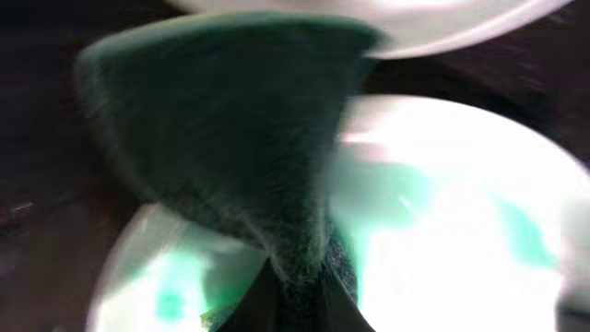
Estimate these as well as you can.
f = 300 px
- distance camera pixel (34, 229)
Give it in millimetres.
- The range from the camera to pixel (34, 229) is 108 millimeters.
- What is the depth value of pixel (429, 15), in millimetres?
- The range from the camera to pixel (429, 15) is 99 millimeters.
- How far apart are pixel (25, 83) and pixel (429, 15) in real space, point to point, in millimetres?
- Taking depth into account, pixel (25, 83) and pixel (429, 15) are 136 millimeters apart.
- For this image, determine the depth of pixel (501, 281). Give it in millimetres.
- Pixel (501, 281) is at a depth of 122 millimeters.
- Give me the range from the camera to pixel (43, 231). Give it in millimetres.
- From the viewpoint of this photo, pixel (43, 231) is 108 millimeters away.
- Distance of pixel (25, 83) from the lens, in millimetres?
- Seen from the camera, pixel (25, 83) lies at a depth of 98 millimeters.
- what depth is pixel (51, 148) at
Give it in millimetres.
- The estimated depth of pixel (51, 148) from the camera is 103 millimeters.
